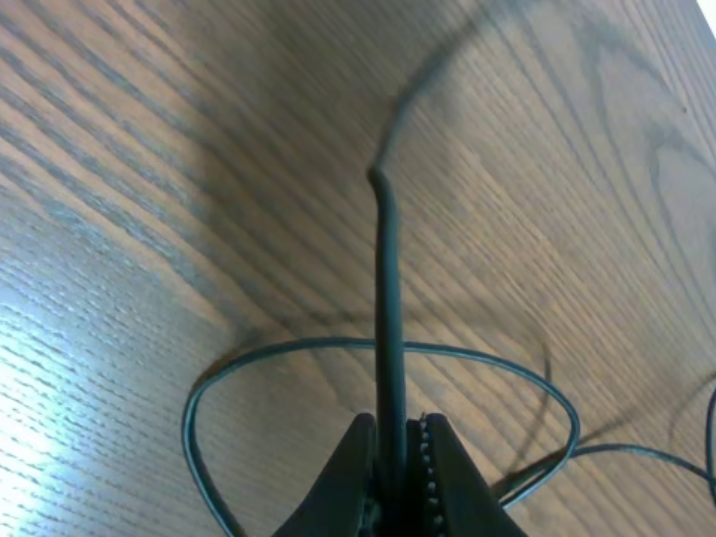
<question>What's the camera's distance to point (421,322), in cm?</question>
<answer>Close to 24.8 centimetres.</answer>
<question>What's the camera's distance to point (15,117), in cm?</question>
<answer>Close to 17.5 centimetres.</answer>
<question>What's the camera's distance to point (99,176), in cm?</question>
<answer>Close to 18.6 centimetres.</answer>
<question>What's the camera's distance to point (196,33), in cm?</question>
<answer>Close to 19.4 centimetres.</answer>
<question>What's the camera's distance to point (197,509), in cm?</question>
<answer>Close to 21.2 centimetres.</answer>
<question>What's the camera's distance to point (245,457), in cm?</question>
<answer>Close to 21.8 centimetres.</answer>
